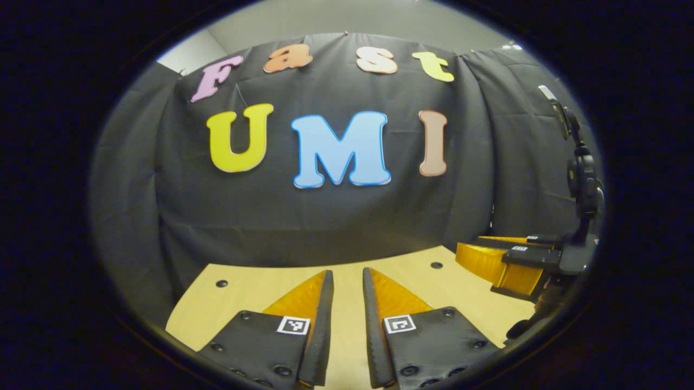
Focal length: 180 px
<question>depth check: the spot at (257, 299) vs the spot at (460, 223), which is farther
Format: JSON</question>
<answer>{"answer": "spot at (460, 223)"}</answer>
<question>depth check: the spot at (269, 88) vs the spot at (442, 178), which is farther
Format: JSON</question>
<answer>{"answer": "spot at (442, 178)"}</answer>
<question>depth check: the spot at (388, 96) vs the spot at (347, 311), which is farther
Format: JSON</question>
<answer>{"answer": "spot at (388, 96)"}</answer>
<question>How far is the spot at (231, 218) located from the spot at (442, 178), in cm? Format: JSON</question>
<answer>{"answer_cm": 92.7}</answer>
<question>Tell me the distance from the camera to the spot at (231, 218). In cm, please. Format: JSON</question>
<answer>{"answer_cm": 59.6}</answer>
